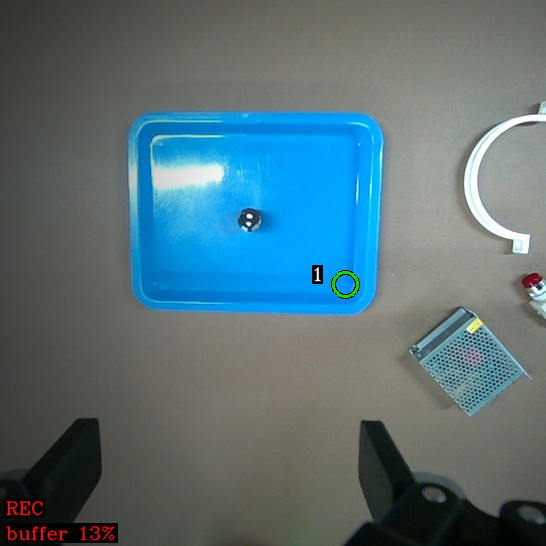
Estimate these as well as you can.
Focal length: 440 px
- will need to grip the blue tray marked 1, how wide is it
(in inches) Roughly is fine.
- 13 inches.
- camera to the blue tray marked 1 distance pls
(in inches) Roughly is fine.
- 25 inches.
